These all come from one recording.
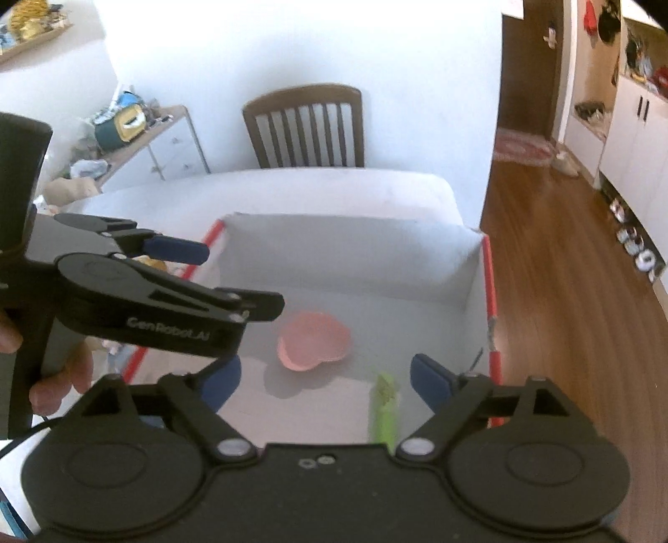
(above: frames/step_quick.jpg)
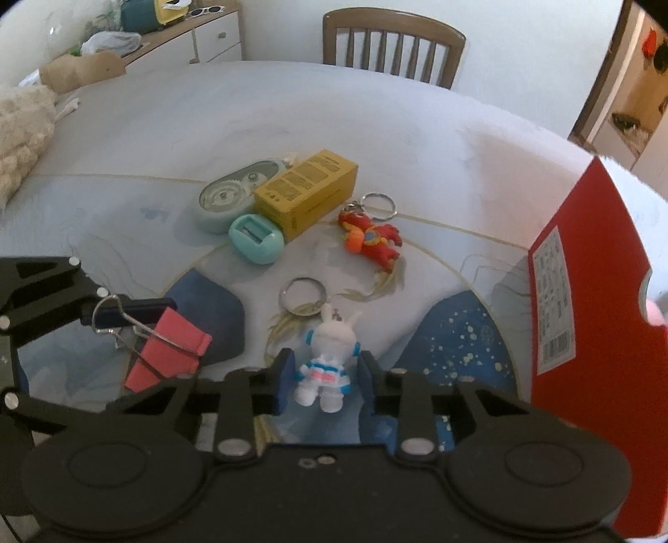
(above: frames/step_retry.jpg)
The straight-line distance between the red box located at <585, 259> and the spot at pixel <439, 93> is 13 inches.
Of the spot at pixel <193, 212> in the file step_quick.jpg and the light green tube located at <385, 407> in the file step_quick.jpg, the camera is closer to the light green tube located at <385, 407> in the file step_quick.jpg.
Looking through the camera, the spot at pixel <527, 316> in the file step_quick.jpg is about 44 inches away.
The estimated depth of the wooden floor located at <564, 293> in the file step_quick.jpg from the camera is 46 inches.
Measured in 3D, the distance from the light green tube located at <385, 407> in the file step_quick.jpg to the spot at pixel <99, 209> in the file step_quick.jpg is 34 inches.
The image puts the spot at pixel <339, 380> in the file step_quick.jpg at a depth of 12 inches.
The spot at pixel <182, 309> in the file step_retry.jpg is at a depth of 7 inches.
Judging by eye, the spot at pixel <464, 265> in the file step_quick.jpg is 12 inches from the camera.
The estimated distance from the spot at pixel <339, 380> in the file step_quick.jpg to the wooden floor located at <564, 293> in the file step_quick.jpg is 55 inches.
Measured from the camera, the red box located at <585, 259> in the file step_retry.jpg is 5 inches away.
